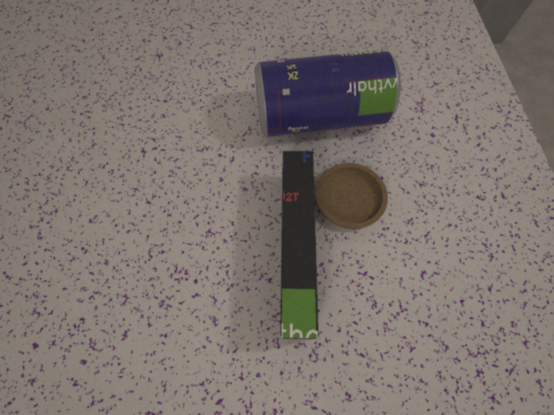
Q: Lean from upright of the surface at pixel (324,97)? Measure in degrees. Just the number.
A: 45
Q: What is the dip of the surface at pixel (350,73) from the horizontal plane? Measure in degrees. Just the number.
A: 15
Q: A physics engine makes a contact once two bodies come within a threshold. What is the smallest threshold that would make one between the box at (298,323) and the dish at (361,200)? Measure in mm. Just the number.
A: 5
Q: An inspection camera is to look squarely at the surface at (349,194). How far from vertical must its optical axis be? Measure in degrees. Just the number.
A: 0
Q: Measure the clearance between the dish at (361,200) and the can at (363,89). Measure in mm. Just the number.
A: 33
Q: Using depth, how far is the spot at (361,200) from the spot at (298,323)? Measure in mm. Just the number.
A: 133
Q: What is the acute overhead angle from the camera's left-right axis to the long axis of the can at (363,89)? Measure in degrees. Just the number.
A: 7
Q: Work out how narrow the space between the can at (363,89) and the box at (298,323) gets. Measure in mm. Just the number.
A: 31
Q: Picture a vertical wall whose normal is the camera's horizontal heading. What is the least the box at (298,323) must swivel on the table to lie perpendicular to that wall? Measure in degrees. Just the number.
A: 2
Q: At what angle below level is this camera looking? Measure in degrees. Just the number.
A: 67
